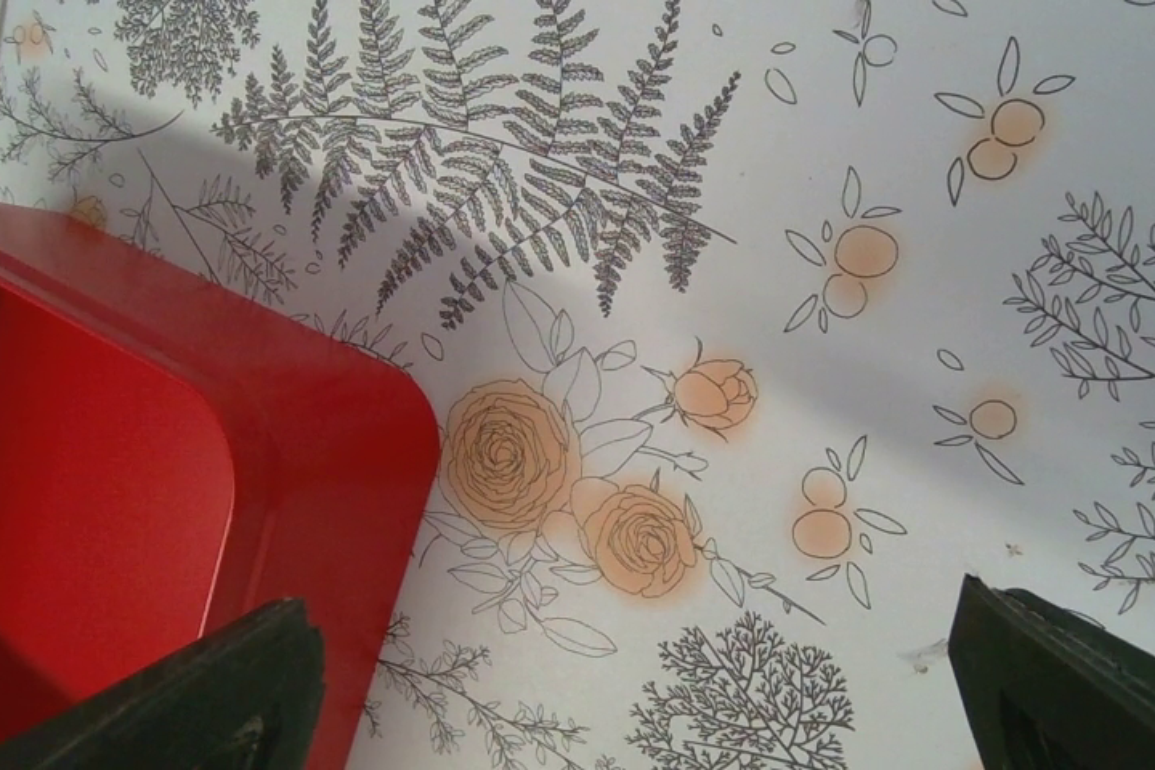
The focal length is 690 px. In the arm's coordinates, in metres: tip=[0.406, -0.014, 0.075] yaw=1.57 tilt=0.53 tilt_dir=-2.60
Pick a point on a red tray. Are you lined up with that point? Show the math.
Red tray: pixel (196, 453)
Where the gripper would land: (738, 538)
Error right in the image: about -0.168 m
Error up in the image: about 0.017 m
Image right, in the arm's axes = (cos(yaw), sin(yaw)) = (cos(1.57), sin(1.57)) = (0.001, 1.000)
Image up, in the arm's axes = (-sin(yaw), cos(yaw)) = (-1.000, 0.001)
Move = error right * image right + error up * image up = -0.168 * (0.001, 1.000) + 0.017 * (-1.000, 0.001) = (-0.017, -0.168) m
New position = tip + move = (0.406, -0.014) + (-0.017, -0.168) = (0.389, -0.182) m
Length of the move = sqrt((-0.017)^2 + (-0.168)^2) = 0.169 m
Lined up (within 0.02 m)? 0.169 >= 0.02, so no
